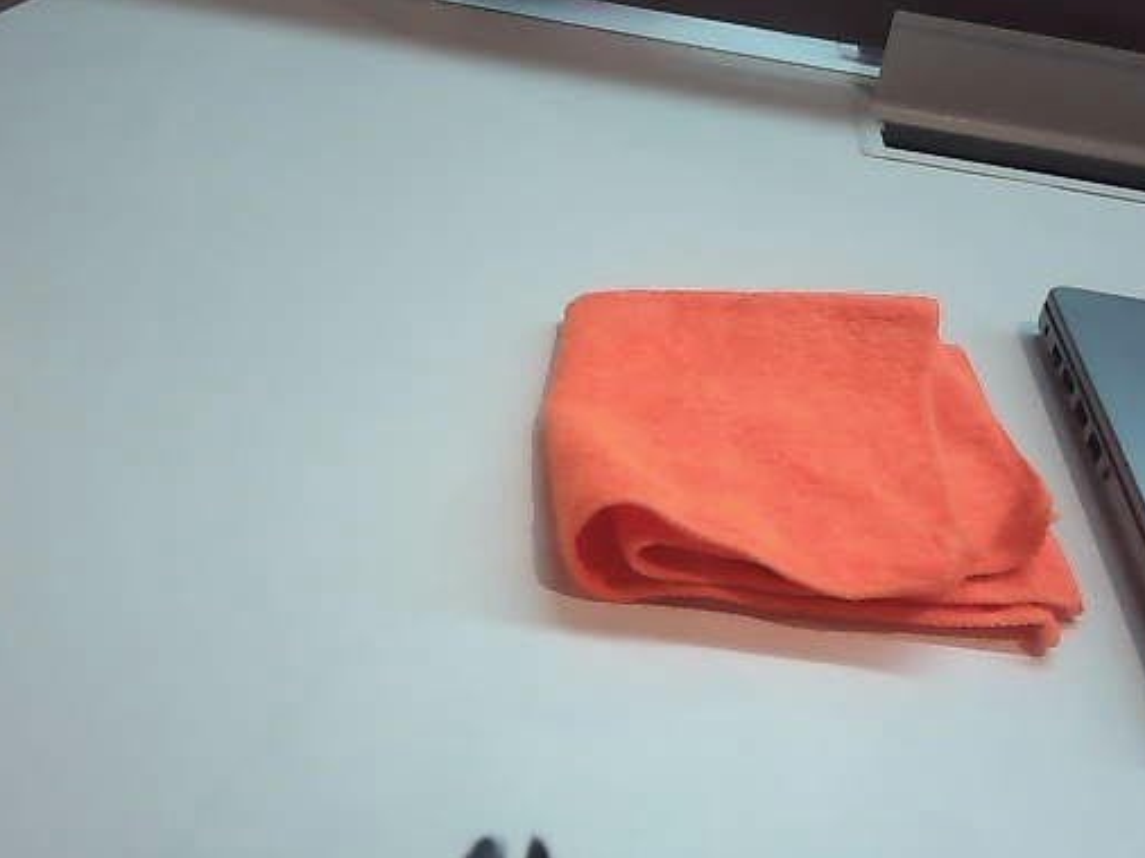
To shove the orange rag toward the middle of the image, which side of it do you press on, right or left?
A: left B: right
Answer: B
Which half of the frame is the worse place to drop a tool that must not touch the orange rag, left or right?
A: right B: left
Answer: A
